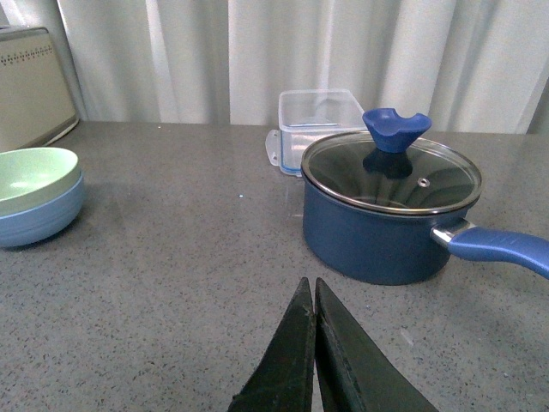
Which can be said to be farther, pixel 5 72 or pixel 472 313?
pixel 5 72

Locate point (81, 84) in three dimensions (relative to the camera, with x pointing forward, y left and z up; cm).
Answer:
(68.7, 39.4, 25.5)

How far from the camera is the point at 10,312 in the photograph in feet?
0.977

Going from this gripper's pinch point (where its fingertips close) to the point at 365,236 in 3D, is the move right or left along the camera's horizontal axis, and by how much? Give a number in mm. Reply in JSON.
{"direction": "right", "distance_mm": 70}

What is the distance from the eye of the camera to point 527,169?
1.769 ft

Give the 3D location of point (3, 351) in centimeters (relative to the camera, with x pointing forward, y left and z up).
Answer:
(26.6, 21.3, -11.1)

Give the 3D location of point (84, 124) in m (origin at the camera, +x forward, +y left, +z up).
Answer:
(0.713, 0.401, 0.181)

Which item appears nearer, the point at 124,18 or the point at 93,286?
the point at 93,286

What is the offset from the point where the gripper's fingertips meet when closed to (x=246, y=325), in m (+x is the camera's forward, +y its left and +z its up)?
(0.185, 0.032, -0.074)

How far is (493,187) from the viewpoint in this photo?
0.490 meters

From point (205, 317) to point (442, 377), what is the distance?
190 millimetres

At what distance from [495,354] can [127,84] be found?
74.7 cm

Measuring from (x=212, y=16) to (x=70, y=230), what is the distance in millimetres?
465

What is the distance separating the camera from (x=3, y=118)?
1.707ft

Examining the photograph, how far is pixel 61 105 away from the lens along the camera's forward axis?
0.656 m

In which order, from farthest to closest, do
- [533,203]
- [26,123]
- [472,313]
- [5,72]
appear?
1. [26,123]
2. [5,72]
3. [533,203]
4. [472,313]

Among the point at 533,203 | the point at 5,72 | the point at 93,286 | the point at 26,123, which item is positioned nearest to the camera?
the point at 93,286

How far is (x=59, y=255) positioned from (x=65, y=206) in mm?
52

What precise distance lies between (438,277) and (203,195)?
30.3 centimetres

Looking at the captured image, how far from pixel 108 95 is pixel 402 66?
58.2 centimetres

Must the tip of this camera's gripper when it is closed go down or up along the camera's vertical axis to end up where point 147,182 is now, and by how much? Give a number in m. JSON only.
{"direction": "up", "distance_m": 0.063}

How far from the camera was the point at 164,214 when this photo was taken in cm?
42.7

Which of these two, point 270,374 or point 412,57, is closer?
point 270,374

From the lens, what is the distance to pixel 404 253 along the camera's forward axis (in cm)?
29.7

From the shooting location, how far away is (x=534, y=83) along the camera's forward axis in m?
0.623

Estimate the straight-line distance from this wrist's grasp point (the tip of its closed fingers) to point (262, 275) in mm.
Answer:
241

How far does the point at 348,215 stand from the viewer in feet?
0.957
